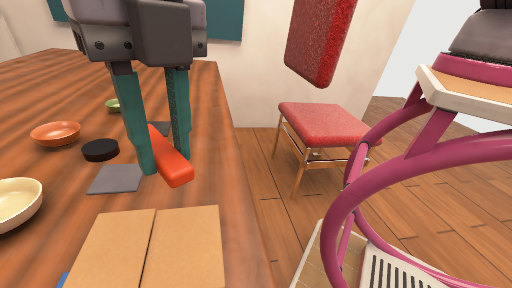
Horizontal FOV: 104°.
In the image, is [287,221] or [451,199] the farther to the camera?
[451,199]

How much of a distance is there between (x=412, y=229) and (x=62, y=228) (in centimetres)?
173.7

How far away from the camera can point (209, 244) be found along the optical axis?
0.289 metres

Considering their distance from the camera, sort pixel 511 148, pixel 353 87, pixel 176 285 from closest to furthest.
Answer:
1. pixel 176 285
2. pixel 511 148
3. pixel 353 87

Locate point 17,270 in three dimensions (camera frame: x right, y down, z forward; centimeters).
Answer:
(-30.7, 16.3, 25.8)

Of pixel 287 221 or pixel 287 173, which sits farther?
pixel 287 173

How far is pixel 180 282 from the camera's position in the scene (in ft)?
0.806

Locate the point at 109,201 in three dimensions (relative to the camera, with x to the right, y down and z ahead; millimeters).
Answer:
(-263, 103, 360)

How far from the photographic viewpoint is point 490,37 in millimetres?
407

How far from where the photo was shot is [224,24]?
1.601m

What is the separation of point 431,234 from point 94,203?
5.891 ft

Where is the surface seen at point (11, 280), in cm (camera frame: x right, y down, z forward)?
(-30.3, 16.9, 24.9)

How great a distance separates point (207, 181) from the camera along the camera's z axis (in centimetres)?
43.1

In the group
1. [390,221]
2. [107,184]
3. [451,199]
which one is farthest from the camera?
[451,199]

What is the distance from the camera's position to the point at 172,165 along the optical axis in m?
0.191

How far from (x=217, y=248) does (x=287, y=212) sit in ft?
3.637

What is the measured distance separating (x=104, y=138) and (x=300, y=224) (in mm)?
1130

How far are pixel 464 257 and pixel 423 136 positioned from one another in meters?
1.456

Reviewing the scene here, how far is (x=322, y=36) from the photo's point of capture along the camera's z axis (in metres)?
0.891

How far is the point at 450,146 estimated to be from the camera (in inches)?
13.35

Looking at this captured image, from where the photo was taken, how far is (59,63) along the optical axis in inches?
37.49

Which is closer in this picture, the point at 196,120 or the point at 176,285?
the point at 176,285

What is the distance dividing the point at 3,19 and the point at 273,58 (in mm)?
1920
